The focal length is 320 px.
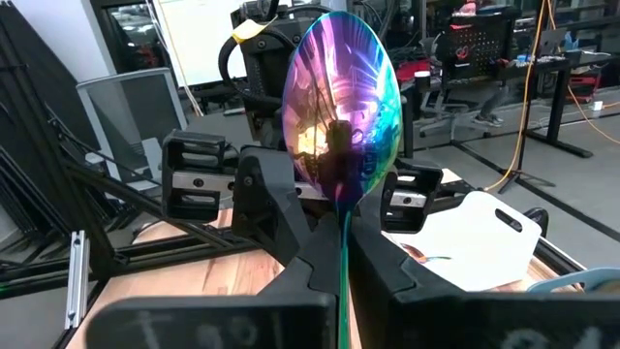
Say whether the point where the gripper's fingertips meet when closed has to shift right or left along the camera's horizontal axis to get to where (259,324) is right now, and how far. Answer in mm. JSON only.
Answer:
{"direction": "left", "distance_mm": 17}

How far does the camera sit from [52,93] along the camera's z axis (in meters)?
2.338

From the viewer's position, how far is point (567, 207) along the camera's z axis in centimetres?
194.3

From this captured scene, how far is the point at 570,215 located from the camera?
73.69 inches

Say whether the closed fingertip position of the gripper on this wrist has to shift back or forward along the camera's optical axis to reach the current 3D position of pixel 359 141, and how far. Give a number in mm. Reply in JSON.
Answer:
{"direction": "back", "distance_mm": 18}

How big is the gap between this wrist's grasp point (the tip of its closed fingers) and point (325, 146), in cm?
3.2

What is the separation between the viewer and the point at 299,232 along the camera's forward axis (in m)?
0.149

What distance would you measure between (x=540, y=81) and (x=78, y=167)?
457.6cm

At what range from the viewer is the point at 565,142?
2.729 metres

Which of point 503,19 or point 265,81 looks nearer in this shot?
point 265,81

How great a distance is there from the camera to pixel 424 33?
318.4 cm

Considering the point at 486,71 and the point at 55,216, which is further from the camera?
the point at 55,216

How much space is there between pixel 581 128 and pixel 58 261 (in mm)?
4004

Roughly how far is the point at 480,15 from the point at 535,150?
4.694 ft

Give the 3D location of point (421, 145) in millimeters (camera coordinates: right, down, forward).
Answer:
(1061, -282, 3151)

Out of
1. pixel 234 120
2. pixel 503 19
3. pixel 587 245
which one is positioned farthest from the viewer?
pixel 503 19

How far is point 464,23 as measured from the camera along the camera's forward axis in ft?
6.323

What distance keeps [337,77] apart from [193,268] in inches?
22.68

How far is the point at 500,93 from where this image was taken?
2888mm

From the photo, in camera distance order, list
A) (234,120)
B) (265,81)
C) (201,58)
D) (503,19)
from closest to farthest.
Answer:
(265,81)
(234,120)
(503,19)
(201,58)

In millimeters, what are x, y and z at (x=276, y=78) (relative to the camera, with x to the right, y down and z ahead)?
(-32, -77, 251)

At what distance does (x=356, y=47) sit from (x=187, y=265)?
1.954ft

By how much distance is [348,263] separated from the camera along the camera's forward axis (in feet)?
0.293

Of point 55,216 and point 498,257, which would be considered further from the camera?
point 55,216

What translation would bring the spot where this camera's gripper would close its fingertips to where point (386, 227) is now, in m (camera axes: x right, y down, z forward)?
(0.041, 0.021, 0.124)

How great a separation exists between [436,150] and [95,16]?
342.5 centimetres

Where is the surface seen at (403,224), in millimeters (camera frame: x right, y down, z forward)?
(66, 38, 237)
